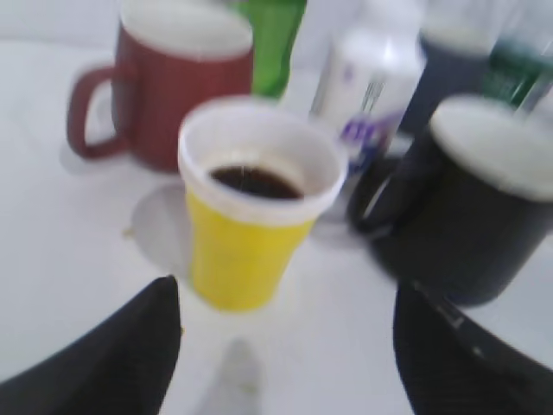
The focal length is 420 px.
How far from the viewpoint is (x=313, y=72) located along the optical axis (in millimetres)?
481

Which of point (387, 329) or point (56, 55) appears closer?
point (387, 329)

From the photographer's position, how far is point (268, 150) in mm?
228

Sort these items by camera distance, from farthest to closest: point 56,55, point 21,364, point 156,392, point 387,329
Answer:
point 56,55
point 387,329
point 21,364
point 156,392

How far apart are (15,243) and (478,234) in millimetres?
243

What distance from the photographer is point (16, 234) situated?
0.771ft

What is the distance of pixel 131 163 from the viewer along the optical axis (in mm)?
299

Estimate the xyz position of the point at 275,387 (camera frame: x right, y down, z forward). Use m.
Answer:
(-0.001, 0.092, 0.202)

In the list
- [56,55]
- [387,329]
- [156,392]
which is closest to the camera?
[156,392]

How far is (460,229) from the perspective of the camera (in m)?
0.220

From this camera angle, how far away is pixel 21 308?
0.204 m

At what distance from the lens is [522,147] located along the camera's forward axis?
0.257 m

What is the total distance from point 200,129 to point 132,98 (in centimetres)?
7.2

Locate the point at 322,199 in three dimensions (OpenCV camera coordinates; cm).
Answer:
(2.0, 0.3, 18.0)

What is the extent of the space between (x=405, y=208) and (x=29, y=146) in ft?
0.814

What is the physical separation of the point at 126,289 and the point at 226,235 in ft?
0.249

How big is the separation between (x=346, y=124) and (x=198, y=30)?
0.131m

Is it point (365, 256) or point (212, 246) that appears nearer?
point (212, 246)

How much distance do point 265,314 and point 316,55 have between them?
329 mm

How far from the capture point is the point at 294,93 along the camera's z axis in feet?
1.420

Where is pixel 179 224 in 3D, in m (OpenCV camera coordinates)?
(-0.061, 0.019, 0.265)

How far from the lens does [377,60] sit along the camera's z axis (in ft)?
0.868

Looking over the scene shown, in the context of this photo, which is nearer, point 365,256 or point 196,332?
point 196,332
